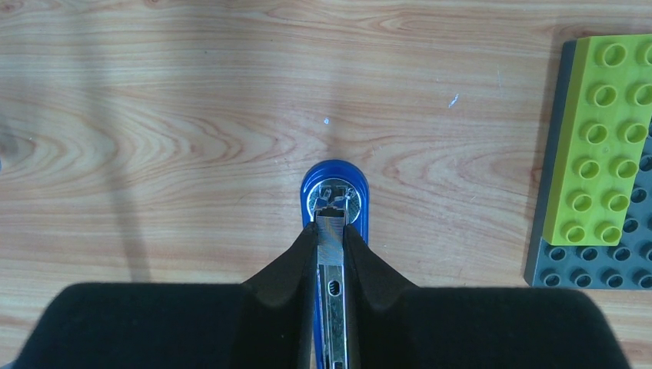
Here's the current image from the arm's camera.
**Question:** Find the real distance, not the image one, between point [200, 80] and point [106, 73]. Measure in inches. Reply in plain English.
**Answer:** In the real scene, point [200, 80] and point [106, 73] are separated by 2.0 inches, point to point.

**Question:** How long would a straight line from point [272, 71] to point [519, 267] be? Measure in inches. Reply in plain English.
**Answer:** Measured in 3D, the distance from point [272, 71] to point [519, 267] is 6.8 inches.

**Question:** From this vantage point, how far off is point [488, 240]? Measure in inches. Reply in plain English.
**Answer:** Point [488, 240] has a depth from the camera of 7.3 inches.

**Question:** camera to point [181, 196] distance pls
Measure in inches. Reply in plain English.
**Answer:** The camera sees point [181, 196] at a depth of 7.5 inches.

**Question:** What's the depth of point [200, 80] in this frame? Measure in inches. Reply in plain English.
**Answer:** From the lens, point [200, 80] is about 6.7 inches away.

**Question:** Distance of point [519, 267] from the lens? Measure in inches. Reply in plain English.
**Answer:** In camera coordinates, point [519, 267] has a depth of 7.4 inches.

